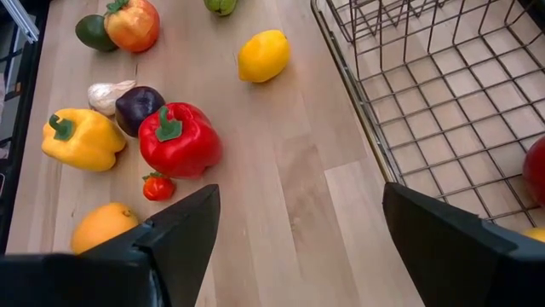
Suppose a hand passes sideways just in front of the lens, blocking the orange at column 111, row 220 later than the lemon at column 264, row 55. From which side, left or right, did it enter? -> right
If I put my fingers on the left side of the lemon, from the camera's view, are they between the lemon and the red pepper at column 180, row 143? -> yes
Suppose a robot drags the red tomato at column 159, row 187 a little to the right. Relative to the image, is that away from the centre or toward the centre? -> toward the centre
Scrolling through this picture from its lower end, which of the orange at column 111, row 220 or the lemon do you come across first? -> the orange
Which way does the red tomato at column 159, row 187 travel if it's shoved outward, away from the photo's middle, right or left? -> left
